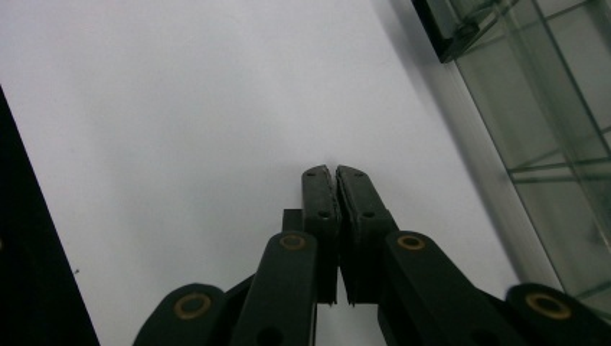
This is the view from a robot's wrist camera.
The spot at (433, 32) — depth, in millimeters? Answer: about 106 millimeters
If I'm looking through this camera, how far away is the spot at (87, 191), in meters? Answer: about 0.115 meters
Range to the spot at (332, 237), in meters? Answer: about 0.075 meters
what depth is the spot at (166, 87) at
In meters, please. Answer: about 0.117 meters
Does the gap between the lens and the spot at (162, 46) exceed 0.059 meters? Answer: yep
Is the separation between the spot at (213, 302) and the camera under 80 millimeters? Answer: yep
